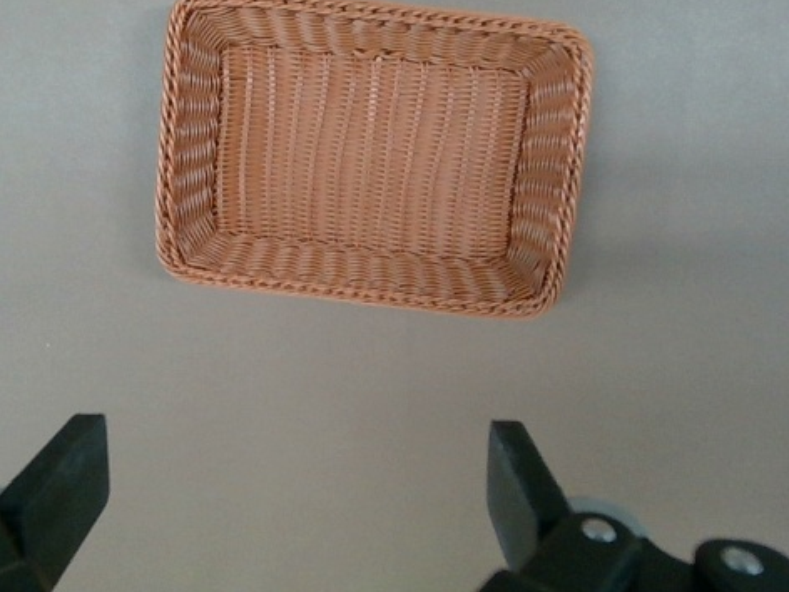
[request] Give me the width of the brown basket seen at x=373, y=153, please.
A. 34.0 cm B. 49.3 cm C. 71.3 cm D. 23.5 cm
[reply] A.
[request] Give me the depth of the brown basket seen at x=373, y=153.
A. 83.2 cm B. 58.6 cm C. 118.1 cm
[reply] B.
